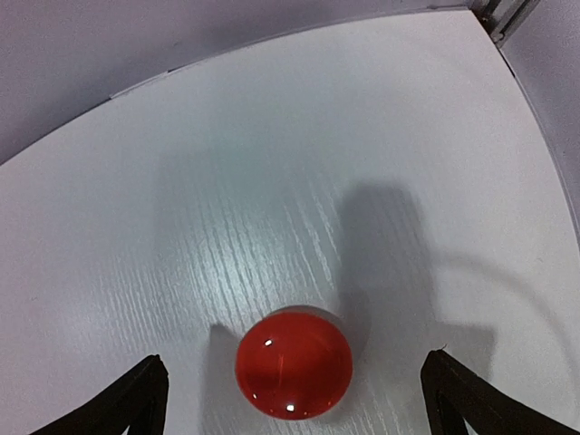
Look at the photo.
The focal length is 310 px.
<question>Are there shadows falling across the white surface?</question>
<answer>Yes, there are several.</answer>
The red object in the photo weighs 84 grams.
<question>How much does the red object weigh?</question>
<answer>84 grams</answer>
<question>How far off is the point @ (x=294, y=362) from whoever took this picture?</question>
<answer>0.11m</answer>
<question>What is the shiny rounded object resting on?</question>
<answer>It is resting on the white tabletop.</answer>
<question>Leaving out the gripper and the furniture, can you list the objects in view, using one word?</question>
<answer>Ball</answer>
